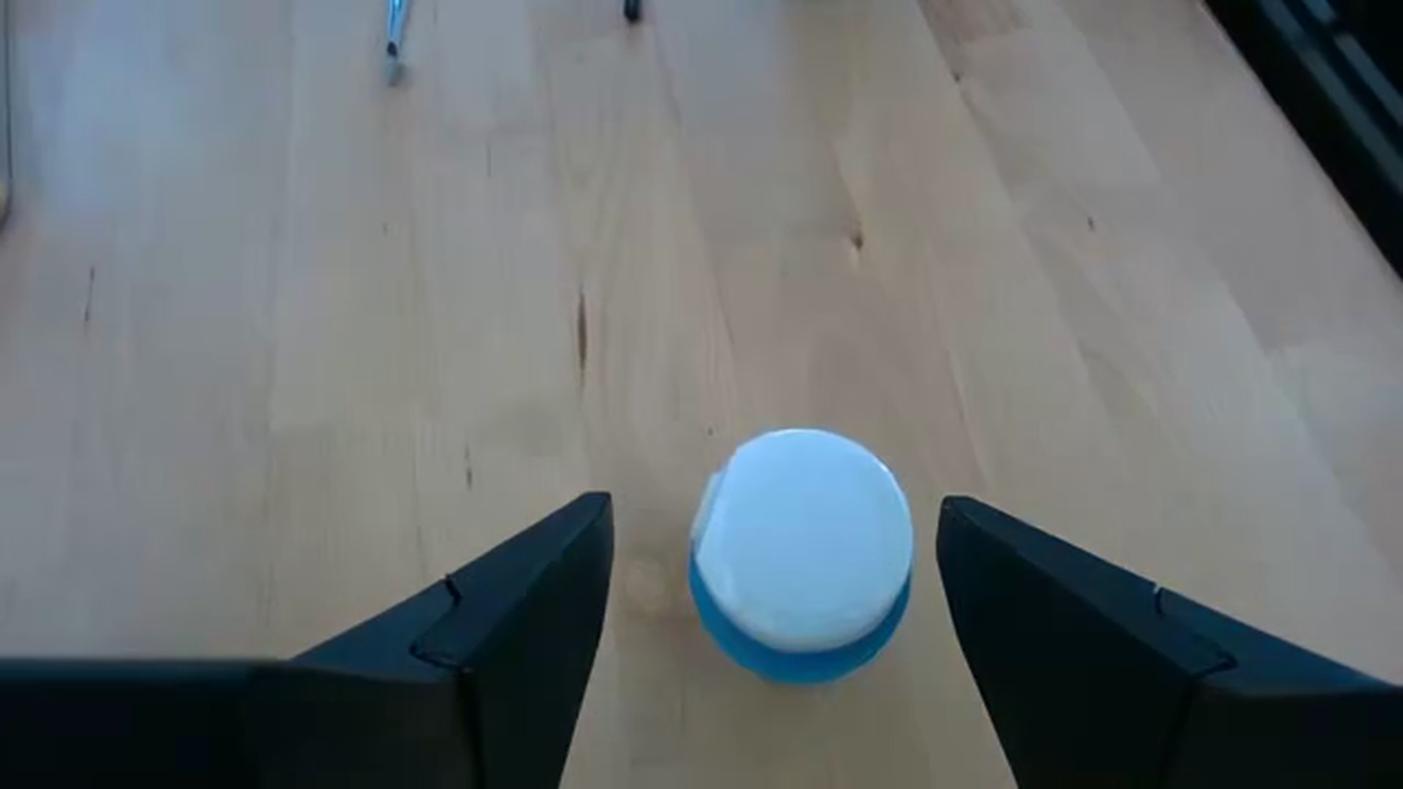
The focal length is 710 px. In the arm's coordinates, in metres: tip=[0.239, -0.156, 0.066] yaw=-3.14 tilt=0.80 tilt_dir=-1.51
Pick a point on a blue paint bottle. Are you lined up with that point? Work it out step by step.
Blue paint bottle: pixel (799, 551)
Going straight down, the gripper lands at: (774, 525)
Error right in the image: about 0.002 m
Error up in the image: about -0.009 m
Image right, in the arm's axes = (cos(yaw), sin(yaw)) = (cos(-3.14), sin(-3.14)) = (-1.000, -0.002)
Image up, in the arm's axes = (-sin(yaw), cos(yaw)) = (0.002, -1.000)
Move = error right * image right + error up * image up = 0.002 * (-1.000, -0.002) + (-0.009) * (0.002, -1.000) = (-0.002, 0.009) m
New position = tip + move = (0.239, -0.156) + (-0.002, 0.009) = (0.237, -0.147) m
Distance to move = sqrt((-0.002)^2 + 0.009^2) = 0.009 m
Lined up (within 0.02 m)? 0.009 < 0.02, so yes
